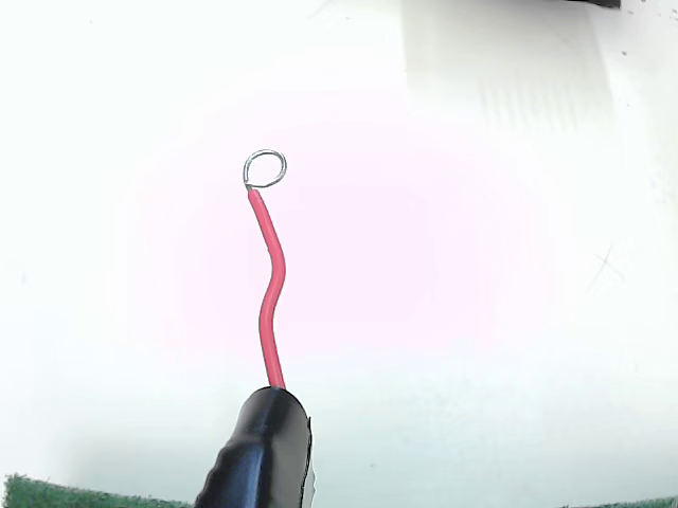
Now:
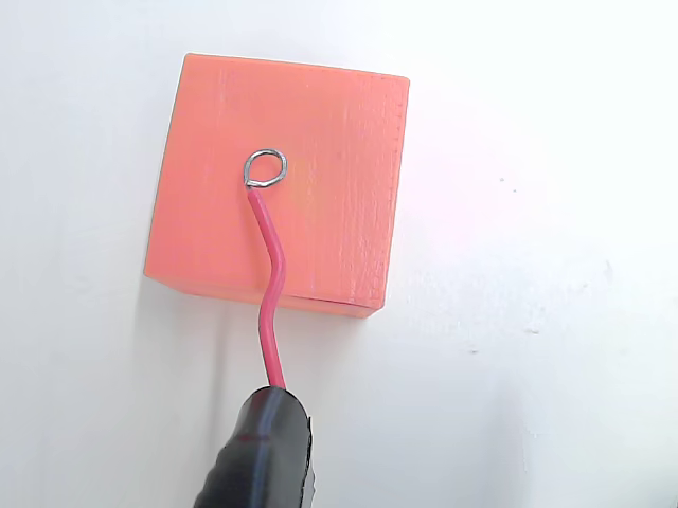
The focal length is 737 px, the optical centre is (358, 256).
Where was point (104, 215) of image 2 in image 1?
out of view
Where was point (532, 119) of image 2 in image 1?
[2, 181]
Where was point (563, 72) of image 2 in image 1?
[30, 144]
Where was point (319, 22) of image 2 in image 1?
out of view
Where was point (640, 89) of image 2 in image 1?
[88, 140]
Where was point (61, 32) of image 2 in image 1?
out of view
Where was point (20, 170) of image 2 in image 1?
out of view
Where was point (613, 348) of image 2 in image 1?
[40, 333]
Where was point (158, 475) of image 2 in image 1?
out of view
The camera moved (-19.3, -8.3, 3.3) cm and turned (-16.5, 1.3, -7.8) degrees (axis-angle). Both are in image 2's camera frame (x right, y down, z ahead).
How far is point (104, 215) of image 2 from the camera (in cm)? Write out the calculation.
In image 1: out of view, so can't triangulate
Depth by eye ≈ 19.3 cm
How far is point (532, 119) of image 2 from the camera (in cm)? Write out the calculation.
In image 1: (2, 181)
Lens distortion: too large to triangulate
Depth by eye ≈ 20.7 cm
